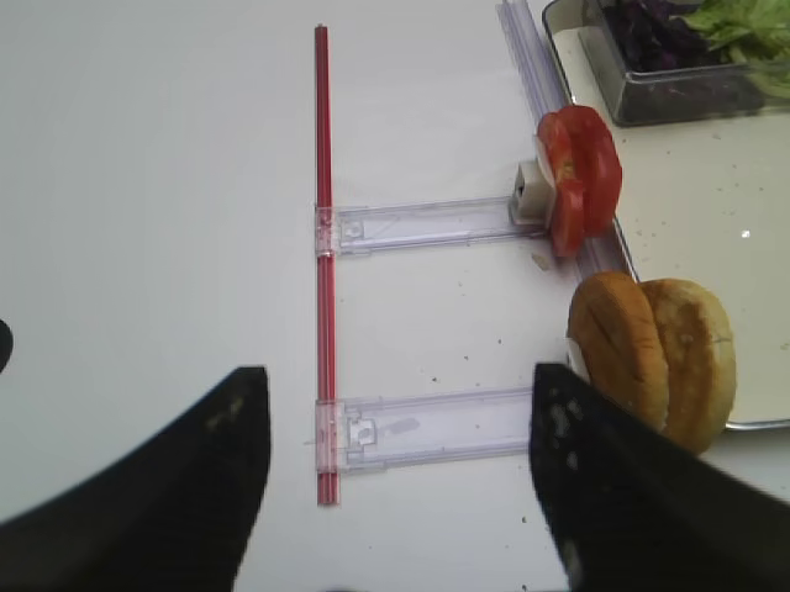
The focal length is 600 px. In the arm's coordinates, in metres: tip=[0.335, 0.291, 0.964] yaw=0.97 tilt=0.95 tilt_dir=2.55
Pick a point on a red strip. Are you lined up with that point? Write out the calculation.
Red strip: at (327, 480)
Going straight down, the gripper lands at: (401, 559)
Offset right in the image ≈ -0.038 m
Offset up in the image ≈ 0.038 m
Image right, in the arm's axes = (cos(yaw), sin(yaw)) = (cos(0.97), sin(0.97)) = (0.565, 0.825)
Image up, in the arm's axes = (-sin(yaw), cos(yaw)) = (-0.825, 0.565)
Move = offset right × image right + offset up × image up = -0.038 × (0.565, 0.825) + 0.038 × (-0.825, 0.565) = (-0.053, -0.010) m
Goal = tip + move = (0.335, 0.291) + (-0.053, -0.010) = (0.282, 0.281) m
Distance to move = √((-0.053)² + (-0.010)²) = 0.054 m
Lined up (within 0.02 m)? 0.054 ≥ 0.02, so no
